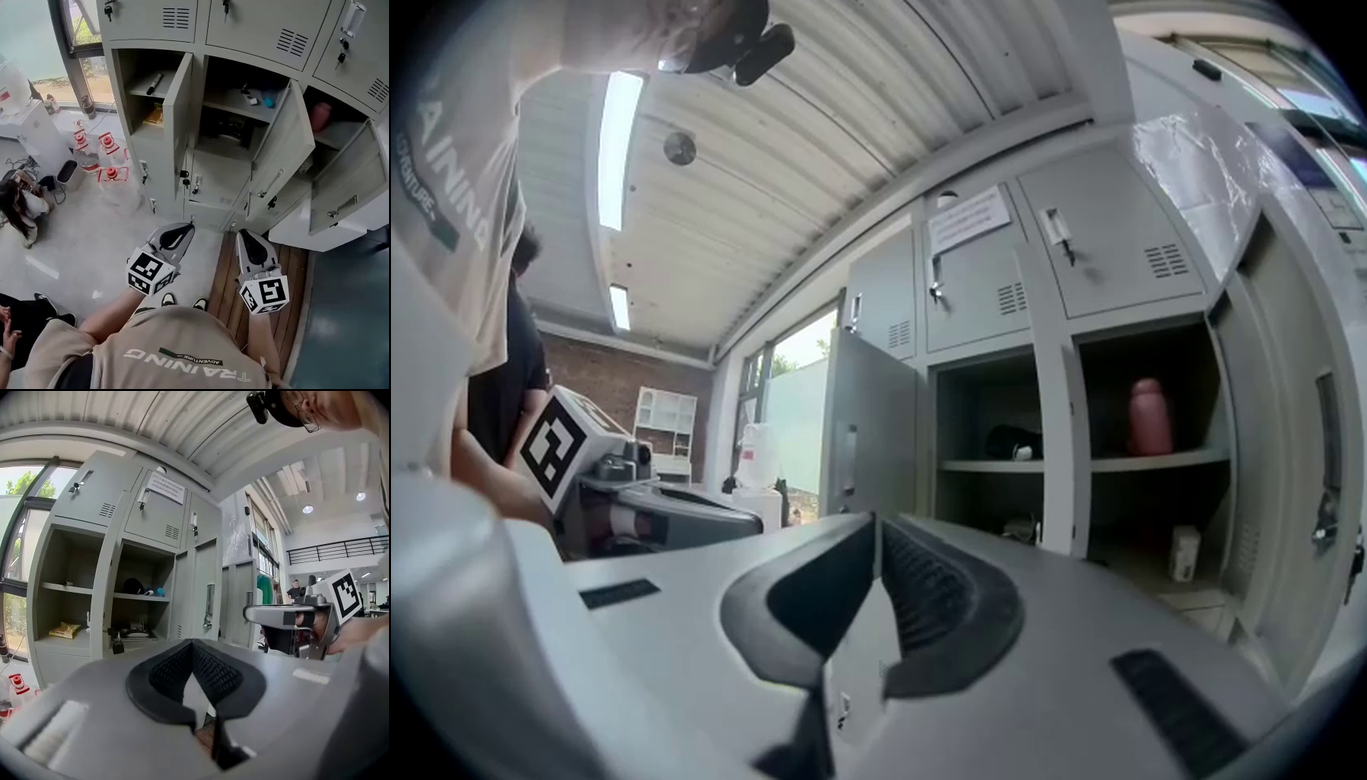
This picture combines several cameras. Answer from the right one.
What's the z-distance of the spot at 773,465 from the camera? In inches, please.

64.2 in.

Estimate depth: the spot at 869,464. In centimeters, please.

39.6 cm.

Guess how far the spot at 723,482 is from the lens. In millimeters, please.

3346 mm.

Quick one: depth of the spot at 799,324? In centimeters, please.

275.8 cm.

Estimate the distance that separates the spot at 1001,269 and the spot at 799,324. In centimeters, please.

264.0 cm.

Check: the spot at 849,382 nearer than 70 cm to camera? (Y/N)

Y.

